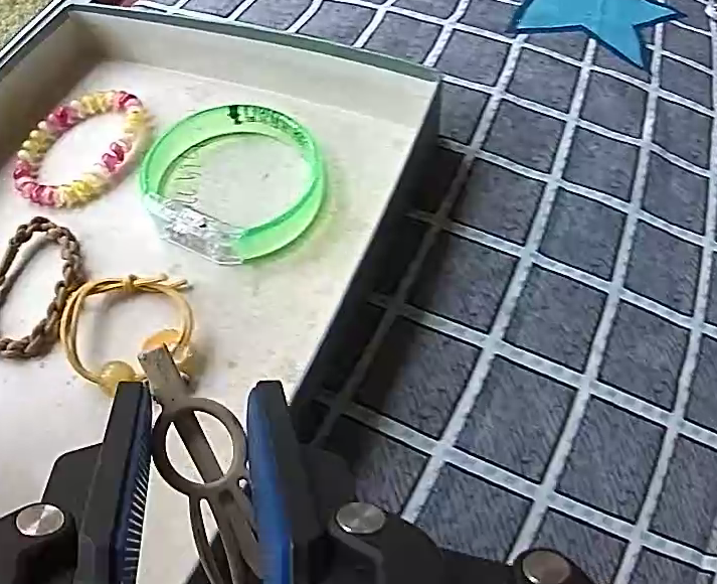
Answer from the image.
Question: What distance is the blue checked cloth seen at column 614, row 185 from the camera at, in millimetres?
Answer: 260

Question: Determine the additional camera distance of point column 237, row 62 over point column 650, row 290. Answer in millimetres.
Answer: 49

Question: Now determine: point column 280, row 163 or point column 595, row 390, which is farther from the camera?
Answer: point column 280, row 163

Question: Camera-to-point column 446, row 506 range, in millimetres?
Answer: 194

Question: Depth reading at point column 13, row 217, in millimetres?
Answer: 248

